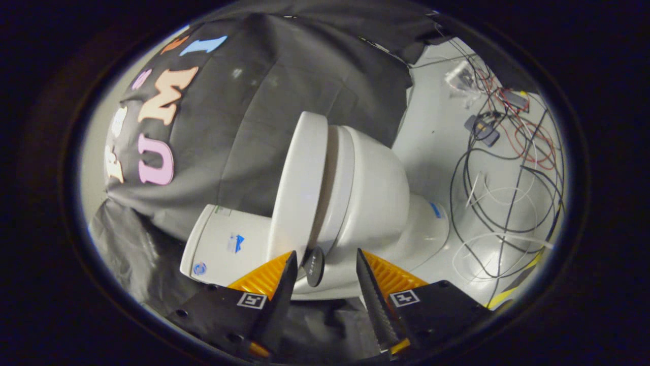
* **Euclidean distance the black cloth wall located at (284, 76) to the white floor located at (436, 147):** 0.673 metres
* **depth to the white floor located at (436, 147):** 0.470 metres
* **the black cloth wall located at (284, 76) distance to camera:** 0.522 metres
* **Euclidean distance pixel (419, 116) to the tank located at (223, 249):** 0.912 metres
* **estimated depth of the tank located at (223, 249):** 0.401 metres
* **pixel (246, 113) z distance from camera:** 0.557 metres
* **more distant of pixel (443, 188) / pixel (369, 114):** pixel (369, 114)
* **pixel (385, 288) → pixel (437, 147) length:** 0.560 metres
